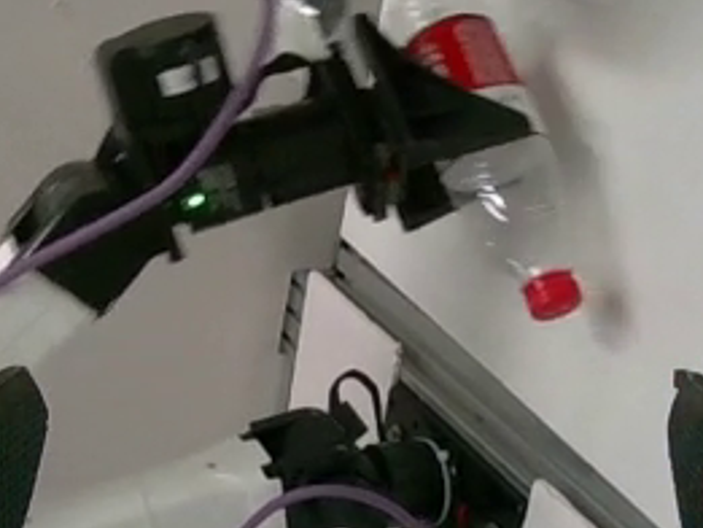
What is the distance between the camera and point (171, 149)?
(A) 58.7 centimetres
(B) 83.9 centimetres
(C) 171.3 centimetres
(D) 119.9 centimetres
(A) 58.7 centimetres
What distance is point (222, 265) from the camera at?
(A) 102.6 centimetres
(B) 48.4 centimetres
(A) 102.6 centimetres
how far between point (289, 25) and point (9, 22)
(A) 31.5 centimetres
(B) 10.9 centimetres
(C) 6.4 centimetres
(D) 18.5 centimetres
(A) 31.5 centimetres
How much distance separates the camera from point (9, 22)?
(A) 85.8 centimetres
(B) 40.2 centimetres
(A) 85.8 centimetres
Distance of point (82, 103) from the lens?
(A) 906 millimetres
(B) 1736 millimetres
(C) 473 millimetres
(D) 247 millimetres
(A) 906 millimetres
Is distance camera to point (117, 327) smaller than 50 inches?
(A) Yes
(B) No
(A) Yes
